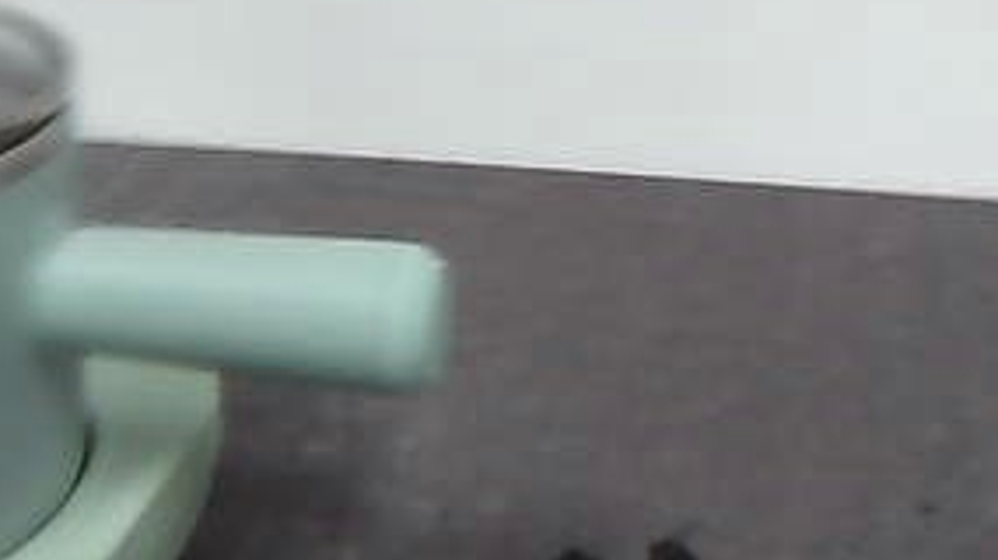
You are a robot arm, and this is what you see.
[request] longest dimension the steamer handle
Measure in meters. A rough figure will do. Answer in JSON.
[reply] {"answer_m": 0.08}
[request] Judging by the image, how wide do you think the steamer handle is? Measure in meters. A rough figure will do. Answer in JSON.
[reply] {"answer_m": 0.03}
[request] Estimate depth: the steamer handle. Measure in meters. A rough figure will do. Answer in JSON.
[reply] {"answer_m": 0.32}
